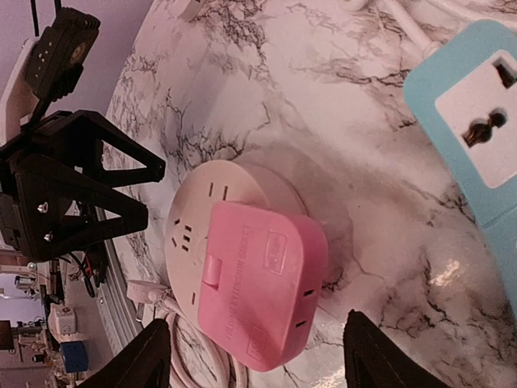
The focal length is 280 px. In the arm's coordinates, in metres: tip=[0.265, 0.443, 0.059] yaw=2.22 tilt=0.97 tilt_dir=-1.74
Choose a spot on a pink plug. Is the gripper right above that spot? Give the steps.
Pink plug: at (258, 287)
Going straight down, the gripper lands at: (259, 331)
Gap right in the image ≈ 0.001 m
Gap up in the image ≈ 0.018 m
Image right, in the arm's axes = (cos(yaw), sin(yaw)) = (cos(2.22), sin(2.22)) = (-0.605, 0.797)
Image up, in the arm's axes = (-sin(yaw), cos(yaw)) = (-0.797, -0.605)
Move = gap right × image right + gap up × image up = 0.001 × (-0.605, 0.797) + 0.018 × (-0.797, -0.605) = (-0.015, -0.010) m
Target = tip + move = (0.265, 0.443) + (-0.015, -0.010) = (0.250, 0.433) m
Length of the move = √((-0.015)² + (-0.010)²) = 0.018 m
Lined up (within 0.02 m)? 0.018 < 0.02, so yes
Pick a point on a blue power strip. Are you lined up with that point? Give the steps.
Blue power strip: at (477, 122)
Going straight down, the gripper lands at: (259, 331)
Gap right in the image ≈ 0.080 m
Gap up in the image ≈ 0.065 m
Image right, in the arm's axes = (cos(yaw), sin(yaw)) = (cos(2.22), sin(2.22)) = (-0.605, 0.797)
Image up, in the arm's axes = (-sin(yaw), cos(yaw)) = (-0.797, -0.605)
Move = gap right × image right + gap up × image up = 0.080 × (-0.605, 0.797) + 0.065 × (-0.797, -0.605) = (-0.100, 0.024) m
Target = tip + move = (0.265, 0.443) + (-0.100, 0.024) = (0.165, 0.467) m
Length of the move = √((-0.100)² + 0.024²) = 0.103 m
Lined up (within 0.02 m)? 0.103 ≥ 0.02, so no
